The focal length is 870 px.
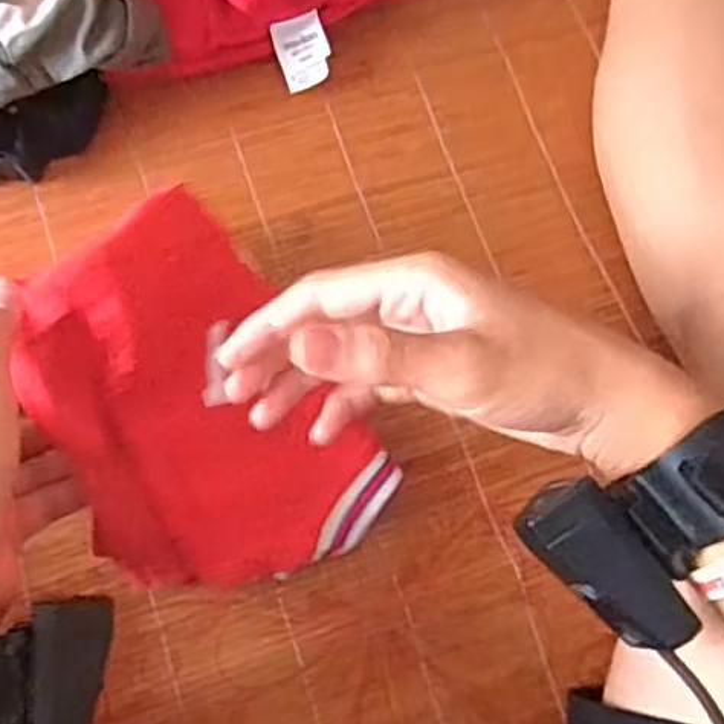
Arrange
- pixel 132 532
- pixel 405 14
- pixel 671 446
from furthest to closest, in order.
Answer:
pixel 405 14, pixel 132 532, pixel 671 446

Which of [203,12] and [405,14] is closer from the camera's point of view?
[203,12]

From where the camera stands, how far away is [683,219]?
46.5cm

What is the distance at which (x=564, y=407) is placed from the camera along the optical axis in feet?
1.058

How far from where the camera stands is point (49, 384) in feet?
1.203

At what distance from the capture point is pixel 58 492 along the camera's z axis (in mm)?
406

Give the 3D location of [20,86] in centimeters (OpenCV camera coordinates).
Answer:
(-17.6, -14.2, 43.0)

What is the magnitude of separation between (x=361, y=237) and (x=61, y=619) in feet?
0.917

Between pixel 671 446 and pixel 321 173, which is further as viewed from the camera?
pixel 321 173

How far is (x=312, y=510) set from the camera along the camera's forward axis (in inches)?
16.80

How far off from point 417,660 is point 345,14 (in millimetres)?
369

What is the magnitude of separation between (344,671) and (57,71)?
33.9 cm

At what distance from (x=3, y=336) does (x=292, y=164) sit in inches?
8.74

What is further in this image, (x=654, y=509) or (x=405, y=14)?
(x=405, y=14)

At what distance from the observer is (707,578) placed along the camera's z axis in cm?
33.6

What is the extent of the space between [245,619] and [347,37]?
1.136 ft

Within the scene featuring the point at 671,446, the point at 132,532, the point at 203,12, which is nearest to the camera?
the point at 671,446

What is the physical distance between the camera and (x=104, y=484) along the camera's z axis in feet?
1.257

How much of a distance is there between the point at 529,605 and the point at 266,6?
1.186ft

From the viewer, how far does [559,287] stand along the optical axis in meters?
0.521

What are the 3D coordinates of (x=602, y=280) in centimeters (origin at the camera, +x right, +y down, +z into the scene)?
(13.9, -4.8, 52.4)

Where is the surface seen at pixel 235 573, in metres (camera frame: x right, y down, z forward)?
(-0.061, 0.102, 0.413)

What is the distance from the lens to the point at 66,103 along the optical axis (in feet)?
1.570
